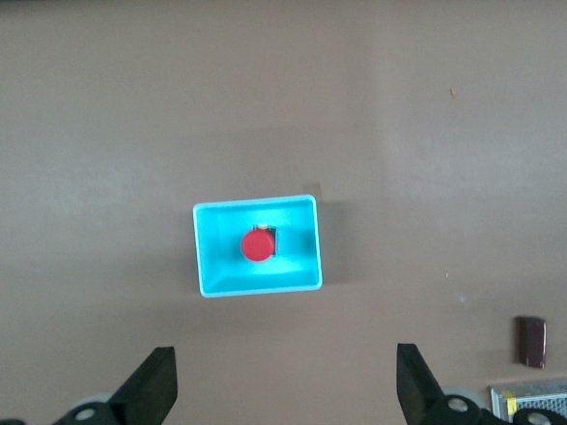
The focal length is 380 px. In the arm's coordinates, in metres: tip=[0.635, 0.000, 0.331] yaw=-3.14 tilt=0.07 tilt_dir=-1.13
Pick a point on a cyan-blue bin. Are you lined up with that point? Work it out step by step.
Cyan-blue bin: at (226, 271)
Spot straight below the gripper: (312, 252)
Offset right in the image ~ -0.117 m
Offset up in the image ~ -0.025 m
Image right, in the arm's axes = (cos(yaw), sin(yaw)) = (cos(-3.14), sin(-3.14)) = (-1.000, -0.002)
Image up, in the arm's axes = (-sin(yaw), cos(yaw)) = (0.002, -1.000)
Move = offset right * image right + offset up * image up = -0.117 * (-1.000, -0.002) + (-0.025) * (0.002, -1.000) = (0.117, 0.025) m
Goal = tip + move = (0.635, 0.000) + (0.117, 0.025) = (0.752, 0.025) m
Length of the move = sqrt(0.117**2 + 0.025**2) = 0.120 m
Lined up (within 0.02 m)? 0.120 >= 0.02, so no
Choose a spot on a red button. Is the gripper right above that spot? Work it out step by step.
Red button: at (258, 241)
Spot straight below the gripper: (312, 252)
Offset right in the image ~ -0.059 m
Offset up in the image ~ 0.023 m
Image right, in the arm's axes = (cos(yaw), sin(yaw)) = (cos(-3.14), sin(-3.14)) = (-1.000, -0.002)
Image up, in the arm's axes = (-sin(yaw), cos(yaw)) = (0.002, -1.000)
Move = offset right * image right + offset up * image up = -0.059 * (-1.000, -0.002) + 0.023 * (0.002, -1.000) = (0.059, -0.023) m
Goal = tip + move = (0.635, 0.000) + (0.059, -0.023) = (0.694, -0.023) m
Length of the move = sqrt(0.059**2 + (-0.023)**2) = 0.063 m
Lined up (within 0.02 m)? 0.063 >= 0.02, so no
